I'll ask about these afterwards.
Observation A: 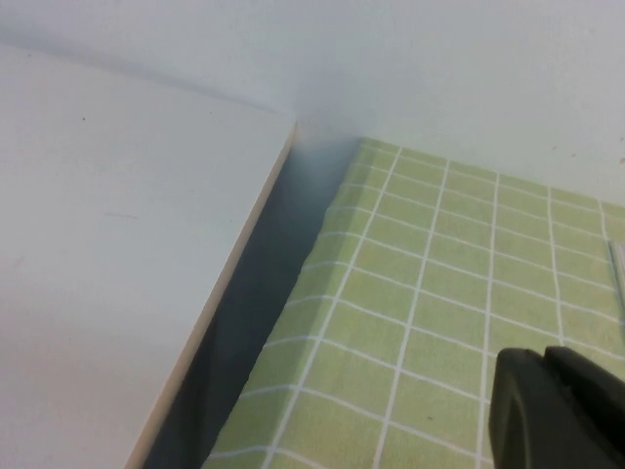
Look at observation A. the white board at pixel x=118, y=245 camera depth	0.413 m
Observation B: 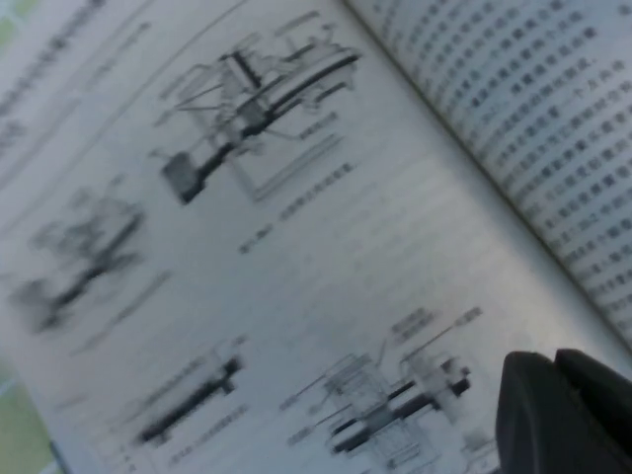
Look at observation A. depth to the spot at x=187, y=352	0.351 m
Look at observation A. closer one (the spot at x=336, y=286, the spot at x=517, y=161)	the spot at x=336, y=286
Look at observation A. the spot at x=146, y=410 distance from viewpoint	0.308 m
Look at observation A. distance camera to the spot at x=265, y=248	0.717 m
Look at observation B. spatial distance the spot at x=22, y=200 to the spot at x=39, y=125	0.032 m
